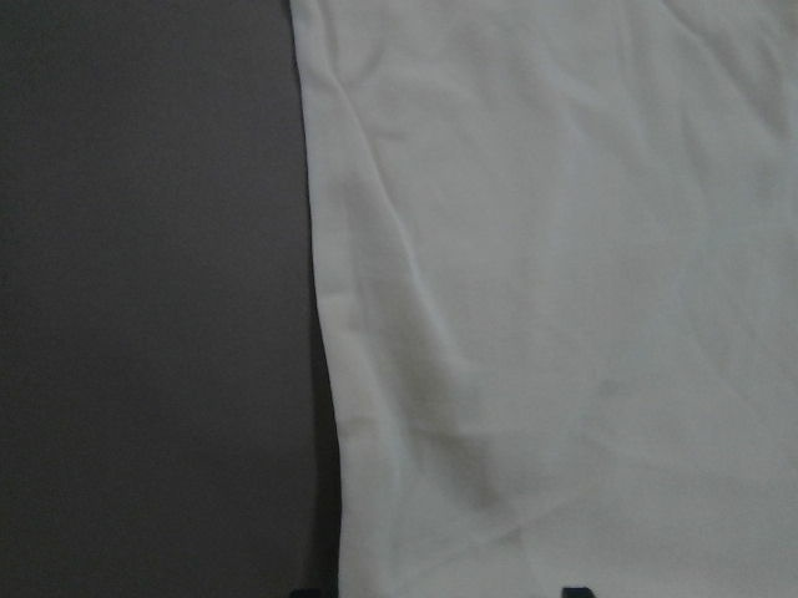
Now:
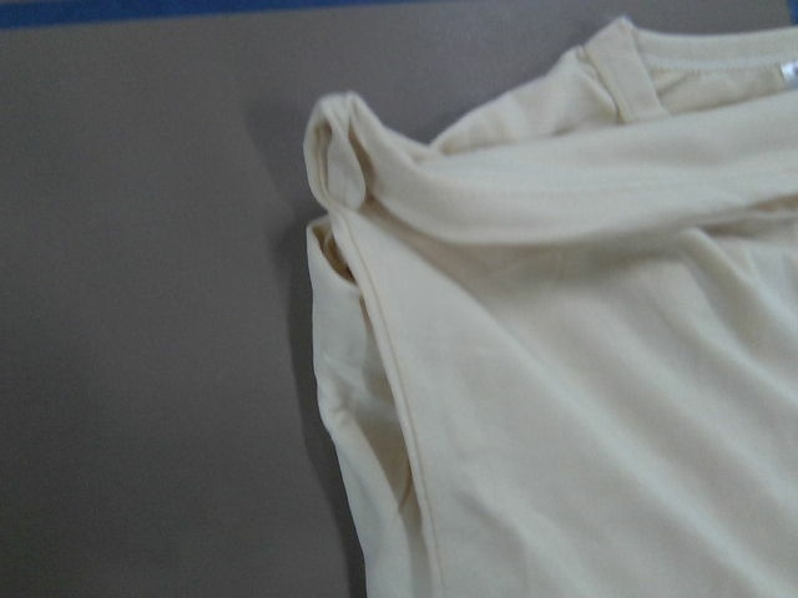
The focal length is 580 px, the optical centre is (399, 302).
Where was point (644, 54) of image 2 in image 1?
out of view
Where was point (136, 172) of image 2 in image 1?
out of view
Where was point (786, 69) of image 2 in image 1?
out of view
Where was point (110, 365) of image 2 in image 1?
out of view
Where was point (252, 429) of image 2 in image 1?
out of view
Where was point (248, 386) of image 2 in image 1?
out of view
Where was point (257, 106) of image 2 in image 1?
out of view
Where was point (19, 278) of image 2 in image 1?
out of view
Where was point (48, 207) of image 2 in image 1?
out of view
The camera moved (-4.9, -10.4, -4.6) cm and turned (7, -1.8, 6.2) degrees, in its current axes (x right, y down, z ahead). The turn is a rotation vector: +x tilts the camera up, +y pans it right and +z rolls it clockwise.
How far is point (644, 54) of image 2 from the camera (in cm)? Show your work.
Match in image 1: out of view, so can't triangulate
Depth ≈ 23.2 cm
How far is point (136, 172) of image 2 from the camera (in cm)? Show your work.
Match in image 1: out of view, so can't triangulate
Depth ≈ 19.7 cm
